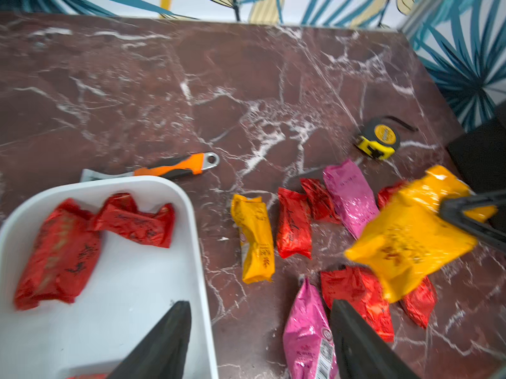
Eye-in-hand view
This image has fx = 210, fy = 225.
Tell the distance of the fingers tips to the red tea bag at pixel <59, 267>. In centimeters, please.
23.1
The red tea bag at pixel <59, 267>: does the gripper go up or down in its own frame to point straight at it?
down
